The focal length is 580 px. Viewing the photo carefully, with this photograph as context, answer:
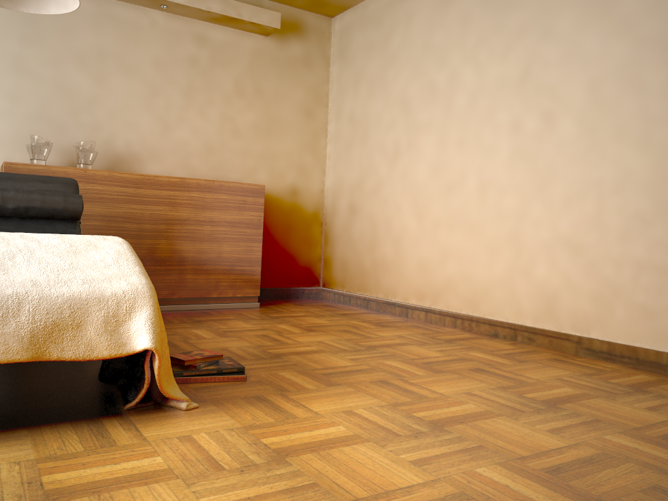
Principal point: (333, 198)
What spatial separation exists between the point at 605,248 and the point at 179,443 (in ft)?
7.23

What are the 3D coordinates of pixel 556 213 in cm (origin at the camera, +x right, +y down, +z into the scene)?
(118, 8, 305)

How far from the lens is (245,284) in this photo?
4130mm

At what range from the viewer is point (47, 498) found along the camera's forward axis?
1151 mm

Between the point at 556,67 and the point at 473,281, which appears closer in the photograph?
the point at 556,67

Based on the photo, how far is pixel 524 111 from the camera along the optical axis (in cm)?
327

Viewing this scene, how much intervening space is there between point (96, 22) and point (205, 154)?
119 centimetres

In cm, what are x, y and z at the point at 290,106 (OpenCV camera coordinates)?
(-37, -78, 487)

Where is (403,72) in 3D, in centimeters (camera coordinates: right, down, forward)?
(51, -92, 423)

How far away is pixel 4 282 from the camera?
1.57 meters

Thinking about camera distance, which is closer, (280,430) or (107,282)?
(280,430)

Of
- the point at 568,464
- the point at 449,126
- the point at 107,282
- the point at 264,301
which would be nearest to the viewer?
the point at 568,464

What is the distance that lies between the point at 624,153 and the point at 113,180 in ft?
9.64

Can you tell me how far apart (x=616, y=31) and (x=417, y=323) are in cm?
204

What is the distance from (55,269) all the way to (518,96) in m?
2.61

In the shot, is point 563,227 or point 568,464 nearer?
point 568,464

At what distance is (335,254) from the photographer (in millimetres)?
4826

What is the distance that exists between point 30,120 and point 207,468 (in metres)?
3.23

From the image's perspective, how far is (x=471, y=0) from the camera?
3690 mm

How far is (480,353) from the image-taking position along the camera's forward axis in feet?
9.24

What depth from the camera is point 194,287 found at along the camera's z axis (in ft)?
12.9

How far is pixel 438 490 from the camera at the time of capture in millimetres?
1265

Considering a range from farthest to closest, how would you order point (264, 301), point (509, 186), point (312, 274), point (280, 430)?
1. point (312, 274)
2. point (264, 301)
3. point (509, 186)
4. point (280, 430)
